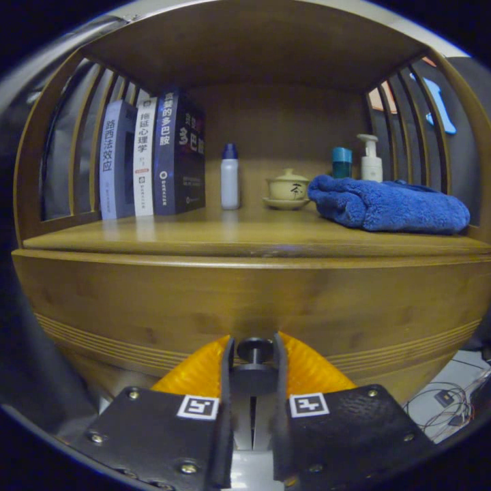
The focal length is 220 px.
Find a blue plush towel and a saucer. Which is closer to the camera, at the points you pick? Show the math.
Blue plush towel: pixel (397, 206), depth ≈ 16.7 cm
Saucer: pixel (279, 203), depth ≈ 36.8 cm
Compare the depths: 16.7 < 36.8
Closer to the camera: blue plush towel
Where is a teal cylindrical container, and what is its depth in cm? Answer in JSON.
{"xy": [340, 152], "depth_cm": 35.6}
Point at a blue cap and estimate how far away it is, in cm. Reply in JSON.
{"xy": [231, 154], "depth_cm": 35.9}
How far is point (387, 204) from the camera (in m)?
0.17
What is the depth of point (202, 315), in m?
0.15
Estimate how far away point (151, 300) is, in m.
0.15
